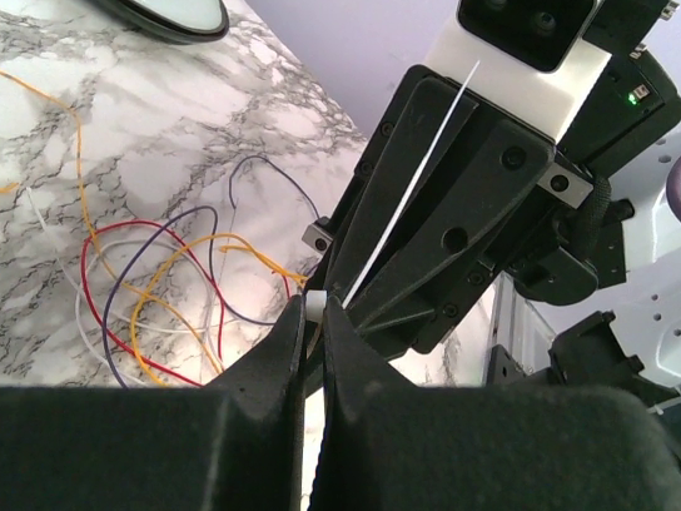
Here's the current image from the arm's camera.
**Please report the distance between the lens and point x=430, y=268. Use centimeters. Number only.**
16.4

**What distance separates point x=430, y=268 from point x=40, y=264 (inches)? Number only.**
8.0

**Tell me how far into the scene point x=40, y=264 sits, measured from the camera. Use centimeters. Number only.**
24.8

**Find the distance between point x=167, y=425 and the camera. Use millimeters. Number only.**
32

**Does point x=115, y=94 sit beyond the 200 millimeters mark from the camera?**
yes

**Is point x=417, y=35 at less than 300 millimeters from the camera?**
no

